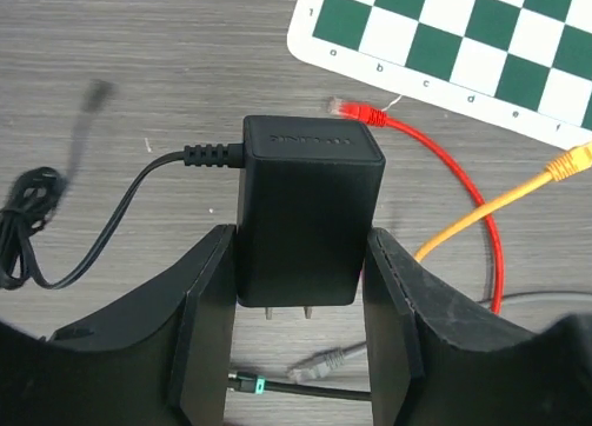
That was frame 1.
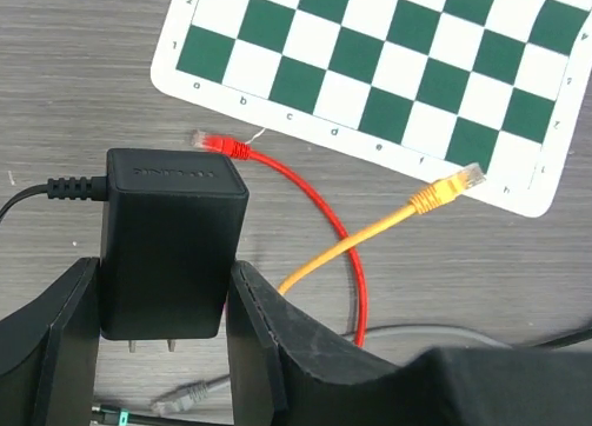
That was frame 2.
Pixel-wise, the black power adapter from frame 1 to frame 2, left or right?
Left

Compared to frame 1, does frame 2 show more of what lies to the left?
No

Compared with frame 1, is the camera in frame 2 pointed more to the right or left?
Right

